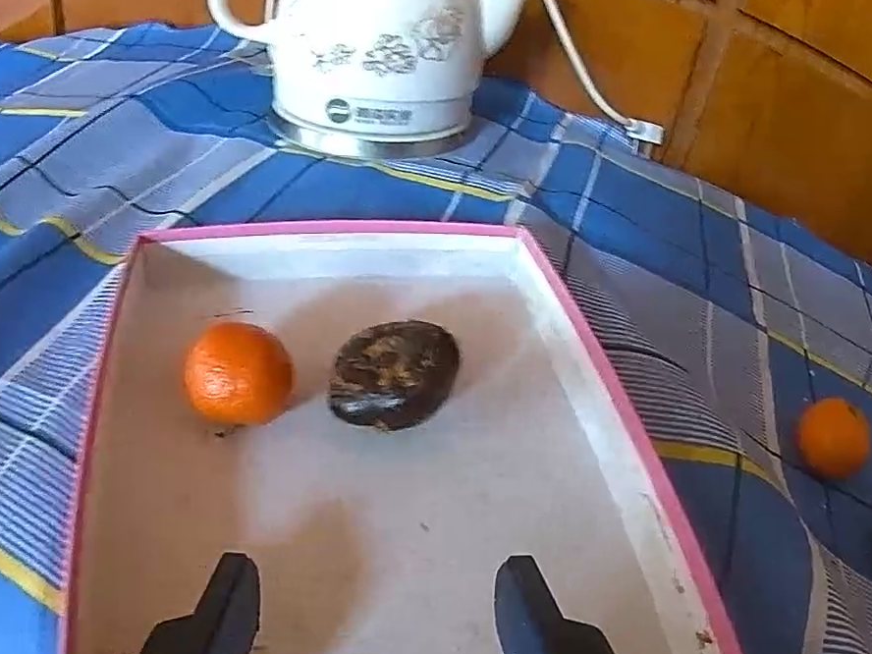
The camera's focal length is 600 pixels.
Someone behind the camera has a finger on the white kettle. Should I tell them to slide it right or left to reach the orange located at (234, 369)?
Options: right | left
left
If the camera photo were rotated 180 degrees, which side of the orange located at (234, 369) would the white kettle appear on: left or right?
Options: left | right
left
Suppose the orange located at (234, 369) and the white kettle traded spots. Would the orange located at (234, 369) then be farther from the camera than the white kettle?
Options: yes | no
yes
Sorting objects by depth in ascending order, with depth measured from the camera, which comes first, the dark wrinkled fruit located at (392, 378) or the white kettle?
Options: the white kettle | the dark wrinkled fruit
the dark wrinkled fruit
